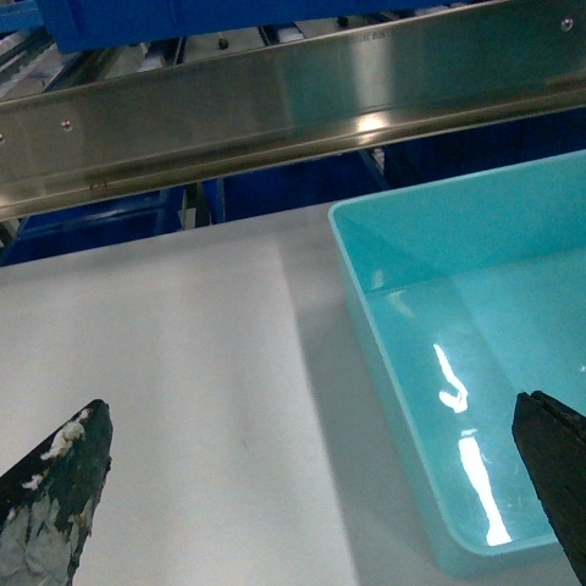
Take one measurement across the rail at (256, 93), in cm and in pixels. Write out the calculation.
Actual span ≈ 9.4 cm
Edge pixels: (248, 52), (270, 164)
Span in pixels = √((270 − 248)² + (164 − 52)²) = 114 px
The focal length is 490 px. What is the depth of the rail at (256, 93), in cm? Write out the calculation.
Depth = focal length × actual span ÷ span in pixels = 490 × 9.4 ÷ 114 = 40.4 cm
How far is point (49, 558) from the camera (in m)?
0.076
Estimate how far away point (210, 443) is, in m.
0.360
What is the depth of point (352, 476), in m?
0.325
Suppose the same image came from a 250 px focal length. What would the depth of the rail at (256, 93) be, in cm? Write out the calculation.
Depth = focal length × actual span ÷ span in pixels = 250 × 9.4 ÷ 114 = 20.6 cm
